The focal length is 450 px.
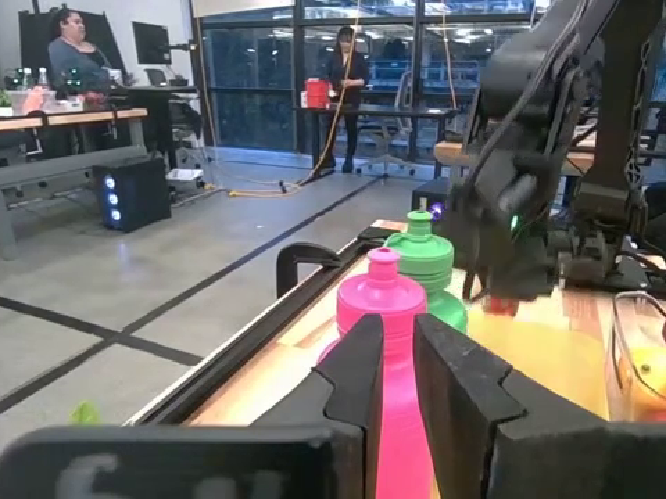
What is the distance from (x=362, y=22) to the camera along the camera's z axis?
4581 millimetres

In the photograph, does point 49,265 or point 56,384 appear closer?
point 56,384

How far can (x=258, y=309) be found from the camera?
2.376m

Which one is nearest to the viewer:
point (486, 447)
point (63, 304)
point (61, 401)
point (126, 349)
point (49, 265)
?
point (486, 447)

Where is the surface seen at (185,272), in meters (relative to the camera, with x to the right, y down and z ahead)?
(-0.908, 0.143, 2.838)

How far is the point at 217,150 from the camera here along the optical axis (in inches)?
223.56

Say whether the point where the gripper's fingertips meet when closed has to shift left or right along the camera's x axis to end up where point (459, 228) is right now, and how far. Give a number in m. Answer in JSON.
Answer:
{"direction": "right", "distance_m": 0.085}

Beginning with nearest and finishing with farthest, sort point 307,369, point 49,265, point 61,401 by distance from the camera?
point 307,369 → point 61,401 → point 49,265

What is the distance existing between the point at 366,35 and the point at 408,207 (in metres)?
1.945

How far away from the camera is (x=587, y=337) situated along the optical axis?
0.388 metres

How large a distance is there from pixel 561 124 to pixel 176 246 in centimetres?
318.6

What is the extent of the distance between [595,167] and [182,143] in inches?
188.13

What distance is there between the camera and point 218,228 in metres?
3.620

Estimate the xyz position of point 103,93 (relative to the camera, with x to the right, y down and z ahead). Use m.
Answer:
(-1.728, -1.179, 3.497)

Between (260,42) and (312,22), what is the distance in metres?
0.671

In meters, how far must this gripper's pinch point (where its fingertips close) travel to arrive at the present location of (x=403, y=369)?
0.131

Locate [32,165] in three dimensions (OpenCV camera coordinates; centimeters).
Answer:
(-197.2, -55.2, 306.7)

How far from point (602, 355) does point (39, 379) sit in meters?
2.116

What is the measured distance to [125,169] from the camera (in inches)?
135.14

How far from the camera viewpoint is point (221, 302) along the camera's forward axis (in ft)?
8.053

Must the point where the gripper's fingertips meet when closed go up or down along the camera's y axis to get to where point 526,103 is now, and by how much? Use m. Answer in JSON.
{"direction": "up", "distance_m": 0.130}

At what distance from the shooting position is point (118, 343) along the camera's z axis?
211.2cm

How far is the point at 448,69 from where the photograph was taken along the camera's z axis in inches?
173.13

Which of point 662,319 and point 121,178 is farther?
point 121,178

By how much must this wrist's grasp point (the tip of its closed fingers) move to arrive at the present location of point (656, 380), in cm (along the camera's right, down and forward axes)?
(21.8, 7.5, 20.0)

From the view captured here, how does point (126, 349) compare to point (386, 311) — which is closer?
point (386, 311)

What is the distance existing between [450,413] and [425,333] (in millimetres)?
19
